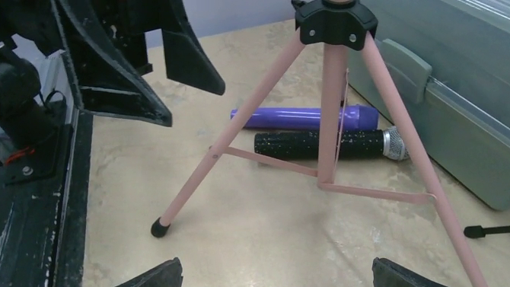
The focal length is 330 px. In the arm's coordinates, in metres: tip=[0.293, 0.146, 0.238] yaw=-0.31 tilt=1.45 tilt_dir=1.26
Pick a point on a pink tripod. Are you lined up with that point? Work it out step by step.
Pink tripod: pixel (337, 22)
Where the gripper would land if lowered straight down: below the image
Error right in the image ≈ 0.048 m
Error up in the image ≈ 0.187 m
Image right, in the arm's axes = (cos(yaw), sin(yaw)) = (cos(-0.31), sin(-0.31)) = (0.952, -0.305)
Image up, in the arm's axes = (-sin(yaw), cos(yaw)) = (0.305, 0.952)
Move = error right × image right + error up × image up = 0.048 × (0.952, -0.305) + 0.187 × (0.305, 0.952) = (0.103, 0.163) m
Target = tip + move = (0.293, 0.146) + (0.103, 0.163) = (0.396, 0.309) m
Distance to move = √(0.103² + 0.163²) = 0.193 m
Lined up (within 0.02 m)? 0.193 ≥ 0.02, so no
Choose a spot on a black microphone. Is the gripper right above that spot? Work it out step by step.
Black microphone: pixel (376, 144)
Where the gripper would land if lowered straight down: below the image
Error right in the image ≈ 0.133 m
Error up in the image ≈ 0.282 m
Image right, in the arm's axes = (cos(yaw), sin(yaw)) = (cos(-0.31), sin(-0.31)) = (0.952, -0.305)
Image up, in the arm's axes = (-sin(yaw), cos(yaw)) = (0.305, 0.952)
Move = error right × image right + error up × image up = 0.133 × (0.952, -0.305) + 0.282 × (0.305, 0.952) = (0.213, 0.228) m
Target = tip + move = (0.293, 0.146) + (0.213, 0.228) = (0.506, 0.374) m
Distance to move = √(0.213² + 0.228²) = 0.312 m
Lined up (within 0.02 m)? 0.312 ≥ 0.02, so no
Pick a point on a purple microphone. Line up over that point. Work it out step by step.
Purple microphone: pixel (270, 118)
Where the gripper would land if lowered straight down: below the image
Error right in the image ≈ -0.018 m
Error up in the image ≈ 0.361 m
Image right, in the arm's axes = (cos(yaw), sin(yaw)) = (cos(-0.31), sin(-0.31)) = (0.952, -0.305)
Image up, in the arm's axes = (-sin(yaw), cos(yaw)) = (0.305, 0.952)
Move = error right × image right + error up × image up = -0.018 × (0.952, -0.305) + 0.361 × (0.305, 0.952) = (0.093, 0.349) m
Target = tip + move = (0.293, 0.146) + (0.093, 0.349) = (0.386, 0.495) m
Distance to move = √(0.093² + 0.349²) = 0.361 m
Lined up already (within 0.02 m)? 0.361 ≥ 0.02, so no
